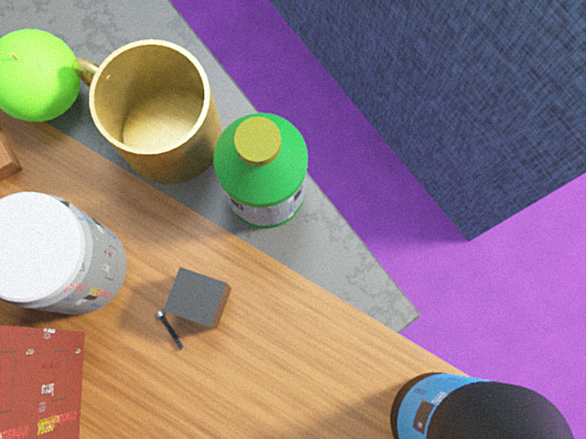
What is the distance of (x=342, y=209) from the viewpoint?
1.46 metres

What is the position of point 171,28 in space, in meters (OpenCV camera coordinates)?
(-0.109, -0.171, 0.622)

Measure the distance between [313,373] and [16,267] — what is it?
246 millimetres

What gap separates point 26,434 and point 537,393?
0.31 m

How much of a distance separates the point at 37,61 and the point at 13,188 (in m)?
0.12

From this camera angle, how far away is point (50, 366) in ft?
1.61

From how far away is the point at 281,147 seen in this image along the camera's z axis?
46.7 cm

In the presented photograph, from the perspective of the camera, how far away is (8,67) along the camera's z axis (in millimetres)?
542

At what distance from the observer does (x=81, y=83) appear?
612 millimetres

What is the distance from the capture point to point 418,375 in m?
0.56

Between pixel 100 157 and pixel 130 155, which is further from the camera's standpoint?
pixel 100 157

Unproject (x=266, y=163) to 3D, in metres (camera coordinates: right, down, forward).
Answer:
(-0.017, -0.037, 0.455)

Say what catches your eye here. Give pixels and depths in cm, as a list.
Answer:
- mug [154,109]: 60.4 cm
- bolt [168,327]: 56.7 cm

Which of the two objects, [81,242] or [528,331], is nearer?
[81,242]

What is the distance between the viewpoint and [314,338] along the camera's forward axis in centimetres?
57.2

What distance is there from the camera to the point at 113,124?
0.56m

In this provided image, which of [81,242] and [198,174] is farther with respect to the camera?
[198,174]

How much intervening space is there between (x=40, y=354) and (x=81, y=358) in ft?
0.31
